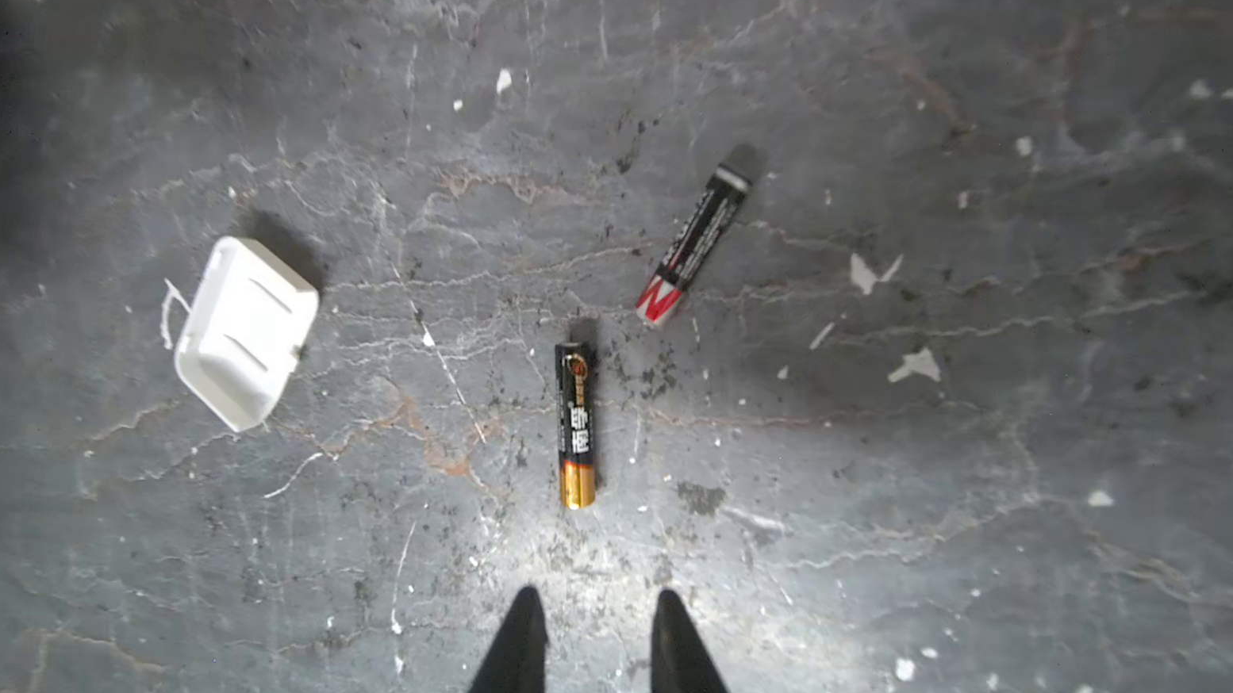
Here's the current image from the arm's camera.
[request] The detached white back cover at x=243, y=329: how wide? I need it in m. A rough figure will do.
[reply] 0.04 metres
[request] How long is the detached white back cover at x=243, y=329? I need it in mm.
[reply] 58 millimetres
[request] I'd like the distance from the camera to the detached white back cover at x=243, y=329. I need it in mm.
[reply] 186 millimetres
